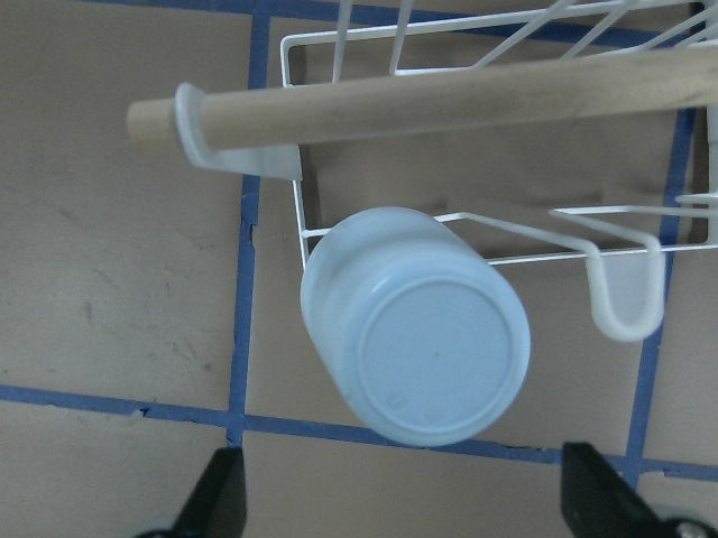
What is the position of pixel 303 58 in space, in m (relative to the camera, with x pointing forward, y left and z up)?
(0.287, 0.034, 0.115)

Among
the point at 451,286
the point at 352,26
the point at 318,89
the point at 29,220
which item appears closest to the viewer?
the point at 318,89

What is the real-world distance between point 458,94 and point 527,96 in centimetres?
1.6

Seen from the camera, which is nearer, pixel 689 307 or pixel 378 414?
pixel 378 414

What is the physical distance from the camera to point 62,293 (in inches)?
12.30

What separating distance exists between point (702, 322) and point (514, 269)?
0.11m

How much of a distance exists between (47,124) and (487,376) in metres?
0.29

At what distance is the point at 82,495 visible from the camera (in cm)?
32.9

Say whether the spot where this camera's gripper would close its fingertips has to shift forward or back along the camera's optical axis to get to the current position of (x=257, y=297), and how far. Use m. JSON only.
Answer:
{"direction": "forward", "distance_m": 0.148}

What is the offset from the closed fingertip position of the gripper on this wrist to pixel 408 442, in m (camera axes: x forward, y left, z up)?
(-0.011, -0.002, 0.009)

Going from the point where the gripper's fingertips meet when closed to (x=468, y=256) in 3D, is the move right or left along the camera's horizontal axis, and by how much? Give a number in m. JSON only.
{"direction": "right", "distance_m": 0.019}

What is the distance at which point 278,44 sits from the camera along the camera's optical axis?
0.943 feet

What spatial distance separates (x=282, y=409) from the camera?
316mm

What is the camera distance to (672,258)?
0.969 ft

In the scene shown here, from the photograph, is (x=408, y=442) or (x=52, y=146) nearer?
(x=408, y=442)

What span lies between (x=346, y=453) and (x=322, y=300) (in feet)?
0.59

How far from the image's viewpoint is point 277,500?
32.3cm

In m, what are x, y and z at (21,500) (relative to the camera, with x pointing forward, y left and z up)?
(0.331, 0.221, -0.151)

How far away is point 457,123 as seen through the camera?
12.1 centimetres

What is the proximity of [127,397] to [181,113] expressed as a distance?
0.831ft

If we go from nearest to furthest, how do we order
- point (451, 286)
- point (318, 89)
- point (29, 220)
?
point (318, 89)
point (451, 286)
point (29, 220)

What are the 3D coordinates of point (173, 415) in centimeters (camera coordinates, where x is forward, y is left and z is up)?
(31.9, 11.8, -9.2)

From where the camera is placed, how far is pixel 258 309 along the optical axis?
30.8 cm

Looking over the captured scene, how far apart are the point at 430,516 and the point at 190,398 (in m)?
0.17

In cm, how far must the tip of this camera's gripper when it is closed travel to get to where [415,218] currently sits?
8.4

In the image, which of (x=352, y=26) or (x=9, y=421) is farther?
(x=9, y=421)

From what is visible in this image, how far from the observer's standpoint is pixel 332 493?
12.64 inches
